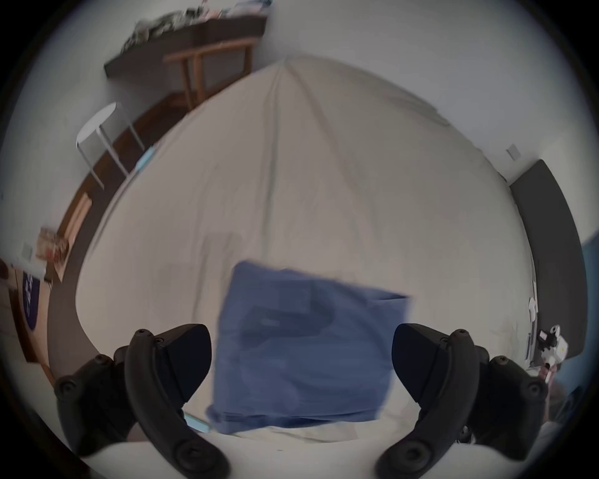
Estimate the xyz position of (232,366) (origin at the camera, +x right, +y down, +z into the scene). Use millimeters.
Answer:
(-98, 184, 204)

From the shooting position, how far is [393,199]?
368 millimetres

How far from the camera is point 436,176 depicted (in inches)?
18.56

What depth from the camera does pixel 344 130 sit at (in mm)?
461

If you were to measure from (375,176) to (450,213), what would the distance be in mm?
273

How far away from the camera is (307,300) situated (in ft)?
0.823

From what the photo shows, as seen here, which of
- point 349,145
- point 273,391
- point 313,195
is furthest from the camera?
point 349,145

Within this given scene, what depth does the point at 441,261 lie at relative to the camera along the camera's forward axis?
0.321m

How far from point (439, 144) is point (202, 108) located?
1.066 metres

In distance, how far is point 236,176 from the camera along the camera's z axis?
0.323 m

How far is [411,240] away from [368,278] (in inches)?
5.68

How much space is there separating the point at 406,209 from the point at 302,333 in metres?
0.349

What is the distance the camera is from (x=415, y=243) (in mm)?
327

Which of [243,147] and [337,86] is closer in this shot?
[243,147]

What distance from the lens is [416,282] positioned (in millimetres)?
290

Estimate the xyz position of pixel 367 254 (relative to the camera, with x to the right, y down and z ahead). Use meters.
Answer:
(0.118, 0.026, 0.297)

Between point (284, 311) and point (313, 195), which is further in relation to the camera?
point (313, 195)

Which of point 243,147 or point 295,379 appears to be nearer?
point 295,379

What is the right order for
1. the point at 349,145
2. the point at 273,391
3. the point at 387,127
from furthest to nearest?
the point at 387,127 → the point at 349,145 → the point at 273,391

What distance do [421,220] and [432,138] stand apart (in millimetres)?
658

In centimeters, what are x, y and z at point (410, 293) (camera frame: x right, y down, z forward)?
(20.5, 9.9, 27.8)

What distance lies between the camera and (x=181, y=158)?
13.11 inches

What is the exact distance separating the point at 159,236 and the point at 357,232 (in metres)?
0.367
